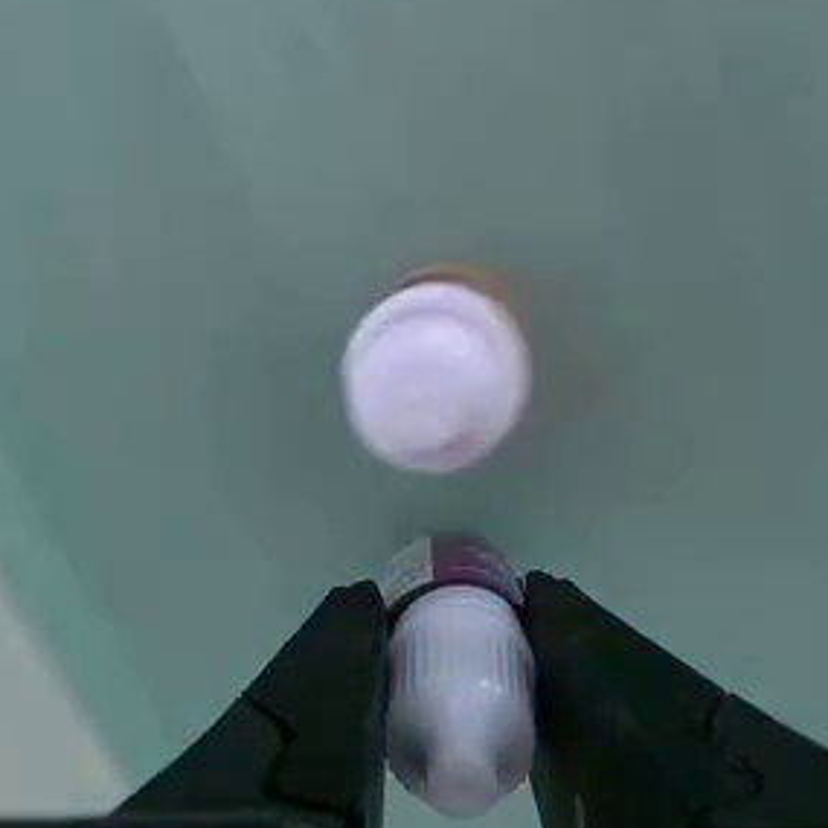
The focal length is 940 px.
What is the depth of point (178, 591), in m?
0.14
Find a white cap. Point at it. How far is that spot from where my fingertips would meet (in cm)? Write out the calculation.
Where the fingertips would meet: pixel (440, 606), depth ≈ 11.0 cm
White cap: pixel (440, 373), depth ≈ 8.4 cm
Ahead = object depth − fingertip depth = 8.4 − 11.0 = -2.6 cm
Right of the fingertips ≈ -0.2 cm
Down from the fingertips ≈ -2.5 cm
Total distance = √(ahead² + right² + down²) = √((-2.6)² + (-0.2)² + (-2.5)²) = 3.6 cm
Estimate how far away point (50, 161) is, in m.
0.12
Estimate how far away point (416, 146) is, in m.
0.12
